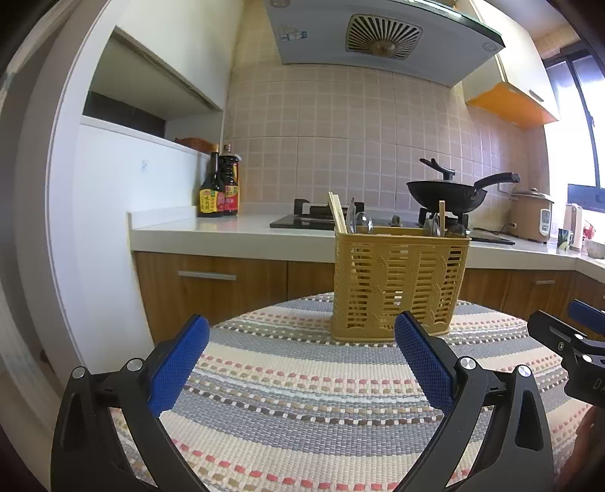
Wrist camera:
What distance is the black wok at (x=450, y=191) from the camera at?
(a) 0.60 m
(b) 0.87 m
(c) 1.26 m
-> a
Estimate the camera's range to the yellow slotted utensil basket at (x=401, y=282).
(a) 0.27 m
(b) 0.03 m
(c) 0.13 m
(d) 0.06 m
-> a
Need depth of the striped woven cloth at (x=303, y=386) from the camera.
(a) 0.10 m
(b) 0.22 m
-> b
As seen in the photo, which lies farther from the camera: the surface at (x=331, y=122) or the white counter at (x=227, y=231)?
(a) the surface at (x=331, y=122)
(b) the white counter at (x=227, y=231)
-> a
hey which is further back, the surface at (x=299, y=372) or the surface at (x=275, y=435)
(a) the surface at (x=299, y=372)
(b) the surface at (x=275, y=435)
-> a
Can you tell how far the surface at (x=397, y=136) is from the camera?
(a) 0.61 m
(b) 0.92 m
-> b
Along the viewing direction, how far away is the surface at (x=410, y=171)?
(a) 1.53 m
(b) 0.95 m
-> b
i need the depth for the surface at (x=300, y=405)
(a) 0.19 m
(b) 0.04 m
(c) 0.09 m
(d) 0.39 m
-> a
